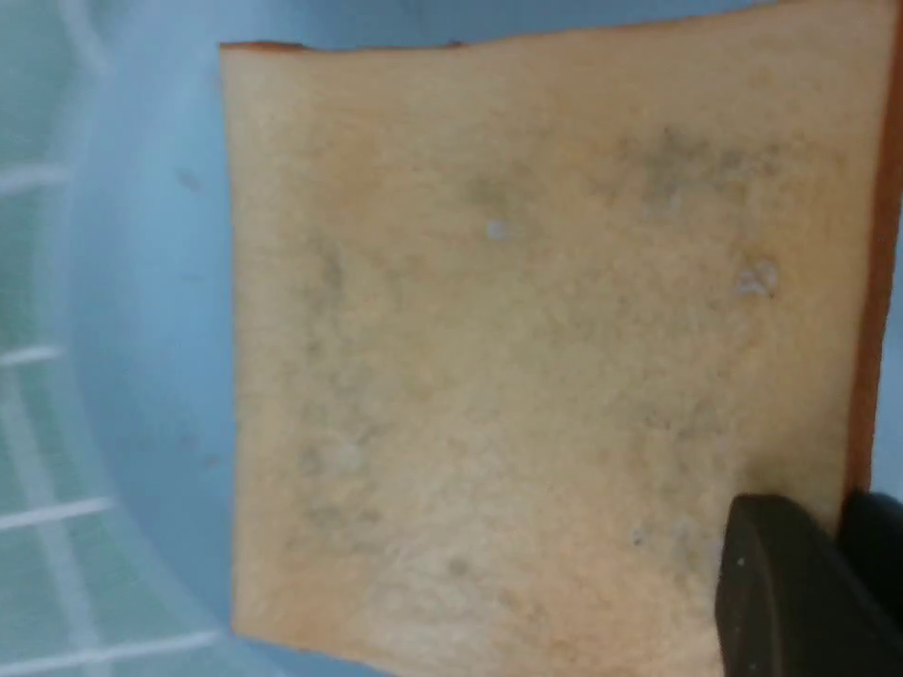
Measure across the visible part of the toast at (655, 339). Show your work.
True span ≈ 9.4 cm
Opposite edges: (236, 348), (882, 335)
Apparent span = sqrt((882 - 236)^2 + (348 - 335)^2) = 646 px
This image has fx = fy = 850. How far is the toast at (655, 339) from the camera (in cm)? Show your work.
Depth = focal length * true span / apparent span = 850 * 9.4 / 646 = 12.4 cm
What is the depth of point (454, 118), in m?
0.124
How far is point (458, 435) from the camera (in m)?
0.127
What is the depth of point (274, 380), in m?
0.133
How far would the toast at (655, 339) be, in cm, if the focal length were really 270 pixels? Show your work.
Depth = focal length * true span / apparent span = 270 * 9.4 / 646 = 3.9 cm
